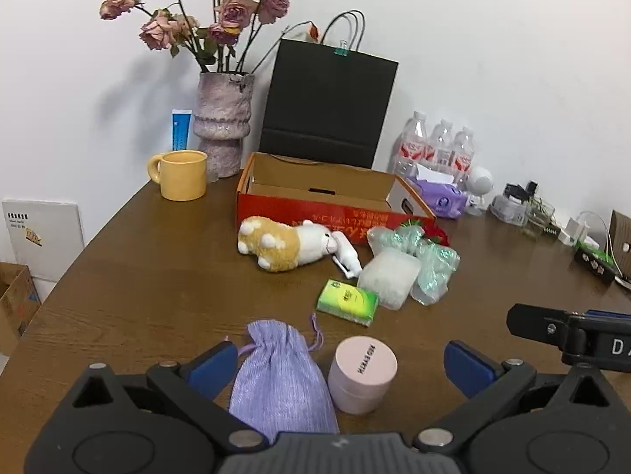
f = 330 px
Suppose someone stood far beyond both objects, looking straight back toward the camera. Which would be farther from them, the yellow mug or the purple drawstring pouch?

the purple drawstring pouch

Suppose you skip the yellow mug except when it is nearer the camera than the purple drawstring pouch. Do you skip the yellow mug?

yes

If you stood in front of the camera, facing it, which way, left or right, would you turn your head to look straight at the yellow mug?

right

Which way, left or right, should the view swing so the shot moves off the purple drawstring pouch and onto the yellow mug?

left

